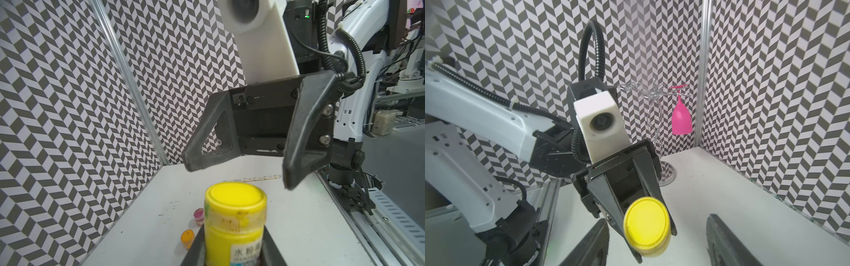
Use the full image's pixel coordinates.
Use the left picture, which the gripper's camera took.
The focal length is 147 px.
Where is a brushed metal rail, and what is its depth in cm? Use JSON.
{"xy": [128, 75], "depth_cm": 64.9}
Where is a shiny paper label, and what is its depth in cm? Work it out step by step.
Location: (247, 252)
Edges: (230, 251), (260, 251)
Size in pixels = 260 - 230 = 30 px
Real size ≈ 1.4 cm
Distance = focal length × real size / size in pixels = 147 × 1.4 / 30 = 6.9 cm
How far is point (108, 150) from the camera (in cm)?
54.0
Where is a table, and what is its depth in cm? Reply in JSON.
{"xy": [298, 219], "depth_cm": 38.8}
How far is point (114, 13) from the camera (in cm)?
58.4
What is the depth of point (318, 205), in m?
0.411
